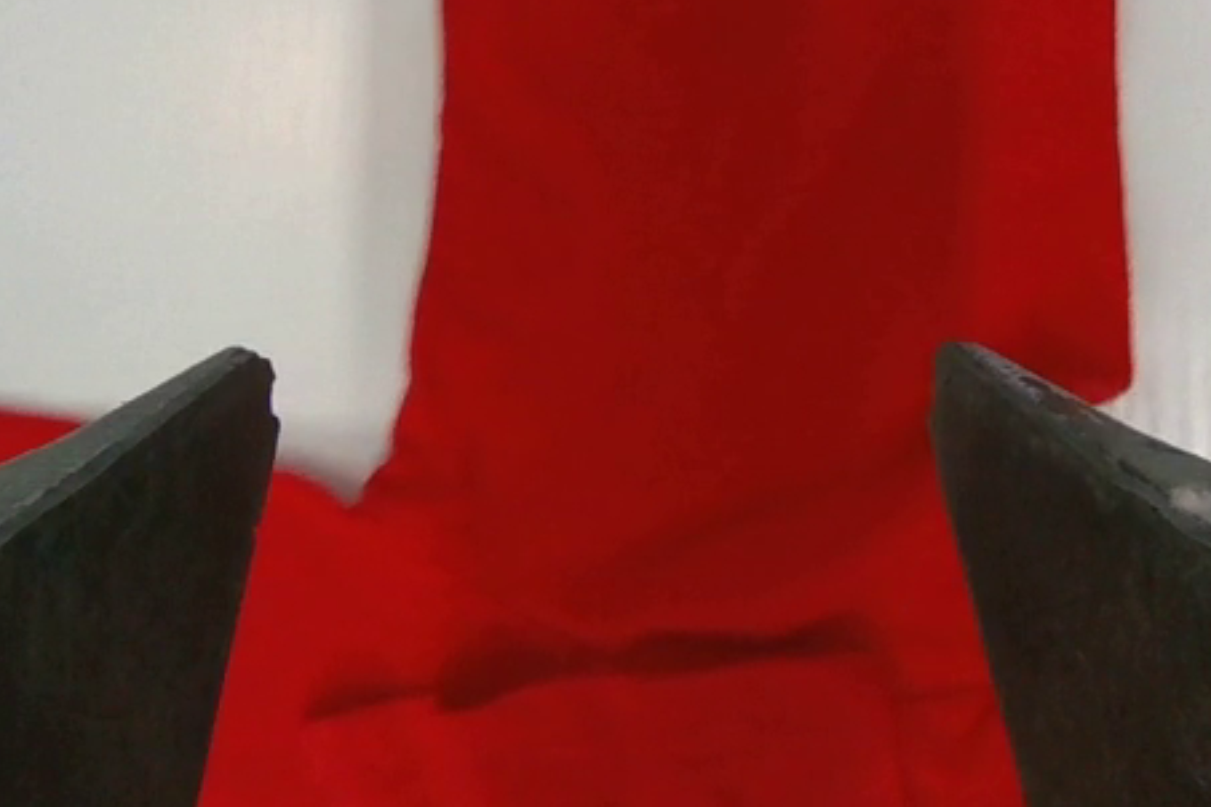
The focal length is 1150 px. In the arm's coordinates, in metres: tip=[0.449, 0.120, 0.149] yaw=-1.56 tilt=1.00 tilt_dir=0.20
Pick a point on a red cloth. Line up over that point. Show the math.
Red cloth: pixel (605, 661)
Spot straight below the gripper: (762, 357)
Gap right in the image ≈ -0.040 m
Gap up in the image ≈ -0.075 m
Image right, in the arm's axes = (cos(yaw), sin(yaw)) = (cos(-1.56), sin(-1.56)) = (0.011, -1.000)
Image up, in the arm's axes = (-sin(yaw), cos(yaw)) = (1.000, 0.011)
Move = gap right × image right + gap up × image up = -0.040 × (0.011, -1.000) + (-0.075) × (1.000, 0.011) = (-0.075, 0.039) m
New position = tip + move = (0.449, 0.120) + (-0.075, 0.039) = (0.374, 0.159) m
Distance to move = √((-0.075)² + 0.039²) = 0.085 m
Lined up before moving (within 0.02 m)? 0.085 ≥ 0.02, so no
